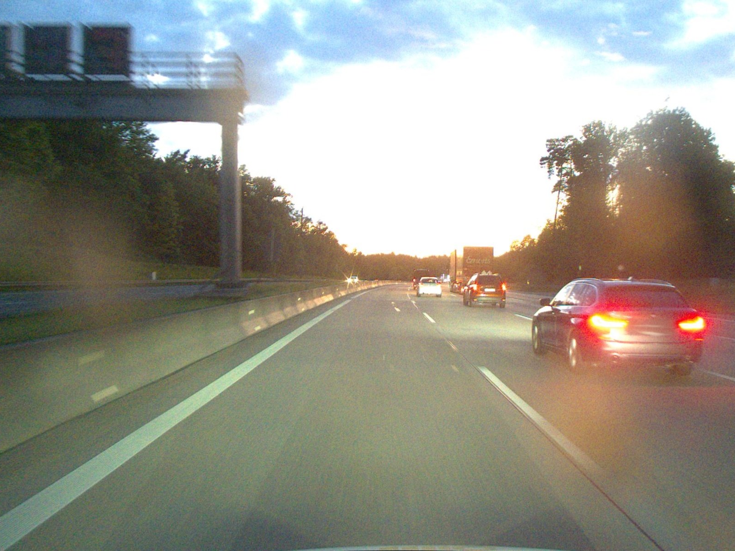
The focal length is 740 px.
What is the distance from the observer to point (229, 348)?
14311 mm

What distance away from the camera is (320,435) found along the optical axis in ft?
22.0

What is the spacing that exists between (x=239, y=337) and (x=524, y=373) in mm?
7596

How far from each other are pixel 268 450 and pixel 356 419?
58.3 inches

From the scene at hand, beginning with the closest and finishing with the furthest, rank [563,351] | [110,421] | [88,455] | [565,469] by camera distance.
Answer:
[565,469], [88,455], [110,421], [563,351]

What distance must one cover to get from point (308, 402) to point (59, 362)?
8.64 ft

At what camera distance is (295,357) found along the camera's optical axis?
42.1 feet

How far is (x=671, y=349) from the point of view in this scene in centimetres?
935

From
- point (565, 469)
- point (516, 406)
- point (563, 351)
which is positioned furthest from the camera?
point (563, 351)

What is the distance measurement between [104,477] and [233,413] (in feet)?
8.12

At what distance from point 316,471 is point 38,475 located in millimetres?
1978

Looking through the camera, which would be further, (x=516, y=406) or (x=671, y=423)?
(x=516, y=406)

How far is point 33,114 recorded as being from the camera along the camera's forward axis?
23.3m

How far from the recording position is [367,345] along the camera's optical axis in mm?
15124

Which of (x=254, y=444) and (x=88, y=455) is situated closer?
(x=88, y=455)

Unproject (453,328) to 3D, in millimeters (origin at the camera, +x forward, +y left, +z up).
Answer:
(20184, -2350, -1370)

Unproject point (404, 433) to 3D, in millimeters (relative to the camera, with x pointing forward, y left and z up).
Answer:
(6806, -343, -1379)

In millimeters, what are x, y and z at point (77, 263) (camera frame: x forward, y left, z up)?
(77008, 29527, 1161)

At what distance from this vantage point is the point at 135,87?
23169 mm

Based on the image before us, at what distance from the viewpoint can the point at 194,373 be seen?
10741 millimetres

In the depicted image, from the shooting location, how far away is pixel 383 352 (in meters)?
13.7

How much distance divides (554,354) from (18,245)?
222 feet

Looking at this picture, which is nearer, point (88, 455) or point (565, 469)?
point (565, 469)
